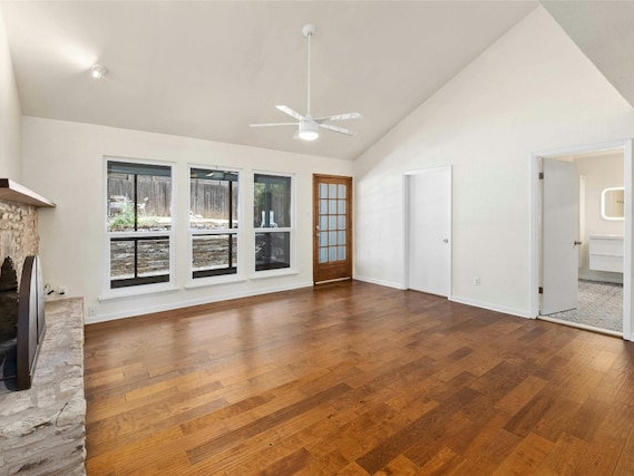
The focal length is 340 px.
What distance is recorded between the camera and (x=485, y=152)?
15.8ft

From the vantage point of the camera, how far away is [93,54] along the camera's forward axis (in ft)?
10.7

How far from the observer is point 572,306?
4798 millimetres

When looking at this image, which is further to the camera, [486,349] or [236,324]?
[236,324]

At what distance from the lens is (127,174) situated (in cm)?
472

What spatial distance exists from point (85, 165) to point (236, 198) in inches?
83.4

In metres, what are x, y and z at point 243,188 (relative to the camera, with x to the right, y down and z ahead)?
(-1.19, -0.79, 5.51)

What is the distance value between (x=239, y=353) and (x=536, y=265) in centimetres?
378

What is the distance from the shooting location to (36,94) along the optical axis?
3540 mm

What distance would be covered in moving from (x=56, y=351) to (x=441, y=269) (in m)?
5.07

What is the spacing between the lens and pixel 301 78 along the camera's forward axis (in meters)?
4.33

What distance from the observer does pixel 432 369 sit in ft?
9.70

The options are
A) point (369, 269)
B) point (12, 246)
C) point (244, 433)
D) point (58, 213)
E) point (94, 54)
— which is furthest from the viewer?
point (369, 269)

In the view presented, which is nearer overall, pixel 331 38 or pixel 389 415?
pixel 389 415

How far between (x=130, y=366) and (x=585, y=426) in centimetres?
344

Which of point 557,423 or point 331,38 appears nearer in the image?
point 557,423

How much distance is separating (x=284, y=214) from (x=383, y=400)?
13.9ft

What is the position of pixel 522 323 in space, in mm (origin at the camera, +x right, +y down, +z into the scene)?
(2484, 1042, 4204)

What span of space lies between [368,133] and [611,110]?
325 cm

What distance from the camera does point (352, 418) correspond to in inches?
88.3

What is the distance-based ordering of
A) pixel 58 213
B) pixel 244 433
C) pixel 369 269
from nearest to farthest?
1. pixel 244 433
2. pixel 58 213
3. pixel 369 269

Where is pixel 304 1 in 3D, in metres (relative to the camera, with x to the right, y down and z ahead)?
(-0.12, -2.31, 3.34)

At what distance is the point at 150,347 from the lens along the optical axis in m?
3.43
